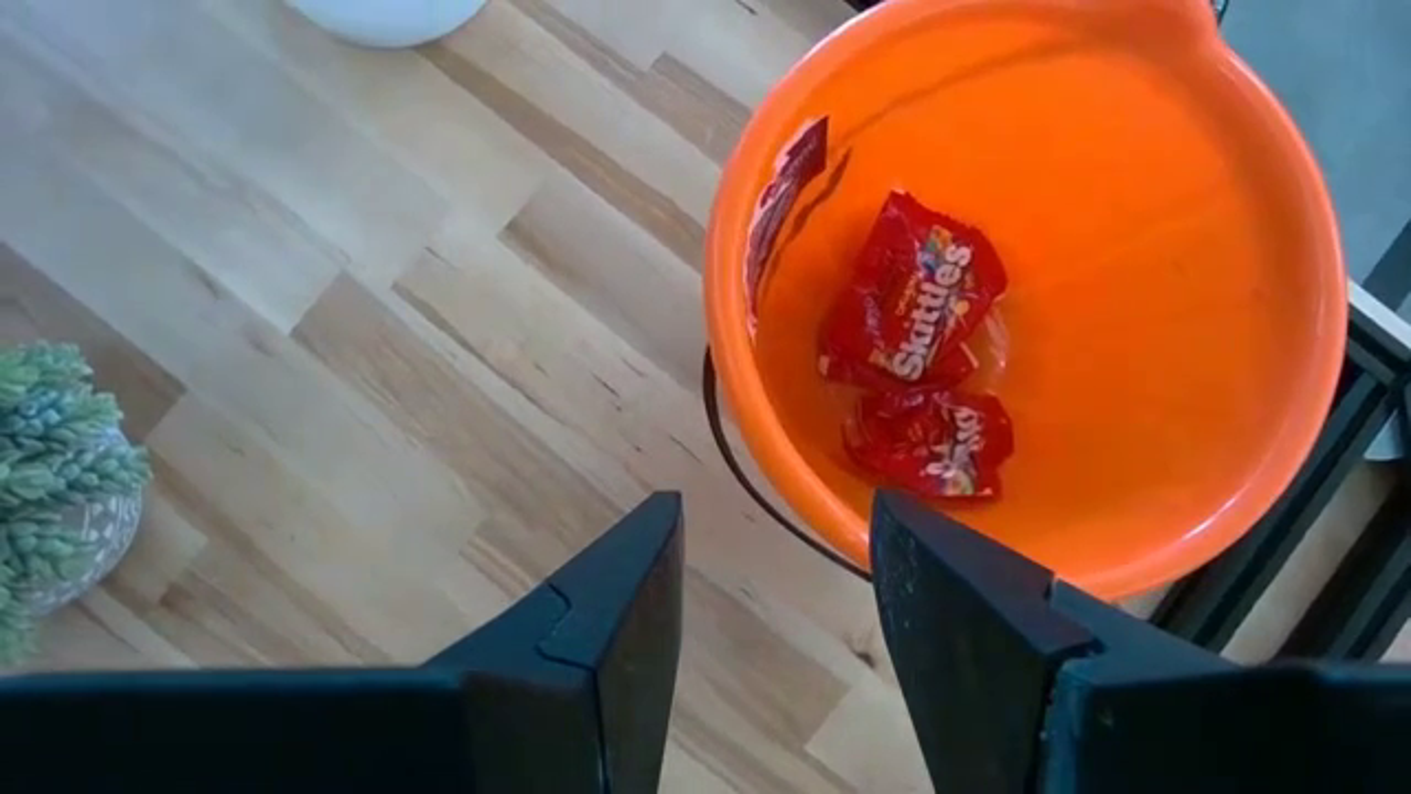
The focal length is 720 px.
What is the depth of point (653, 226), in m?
0.319
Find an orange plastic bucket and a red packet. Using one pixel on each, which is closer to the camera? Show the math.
Orange plastic bucket: pixel (1070, 120), depth ≈ 22.2 cm
Red packet: pixel (929, 437), depth ≈ 28.2 cm
Compare the depths: 22.2 < 28.2
Answer: orange plastic bucket
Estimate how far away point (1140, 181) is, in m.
0.224
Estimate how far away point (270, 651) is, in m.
0.303
